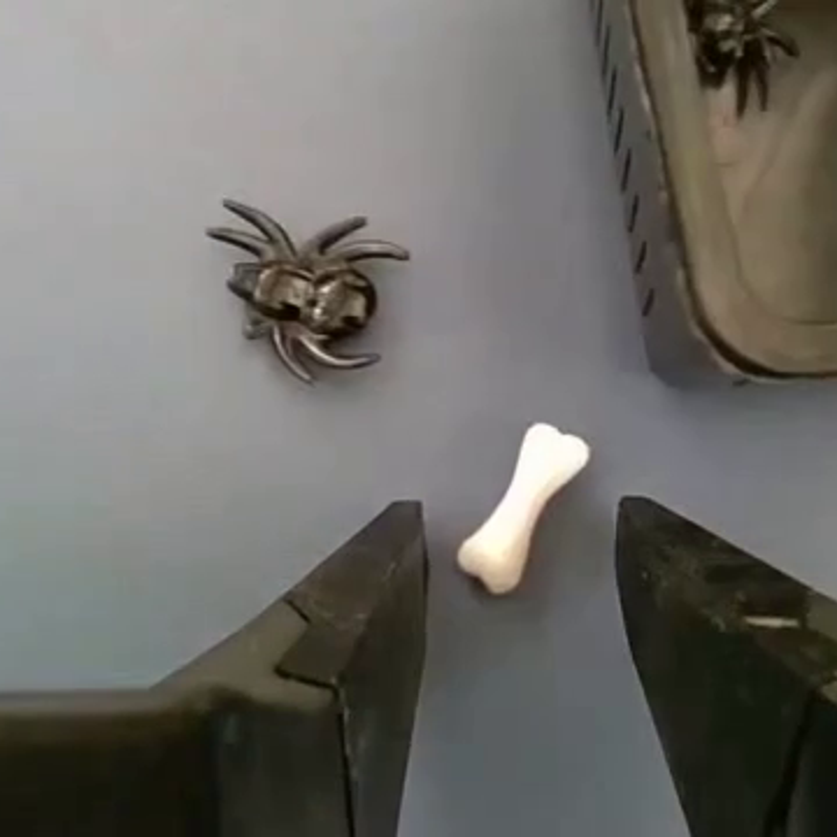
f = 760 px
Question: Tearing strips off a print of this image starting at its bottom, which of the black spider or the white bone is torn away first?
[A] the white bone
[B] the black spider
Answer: A

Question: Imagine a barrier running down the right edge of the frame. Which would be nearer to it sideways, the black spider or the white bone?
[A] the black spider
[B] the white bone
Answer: B

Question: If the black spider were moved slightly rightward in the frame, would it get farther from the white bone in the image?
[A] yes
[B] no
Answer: B

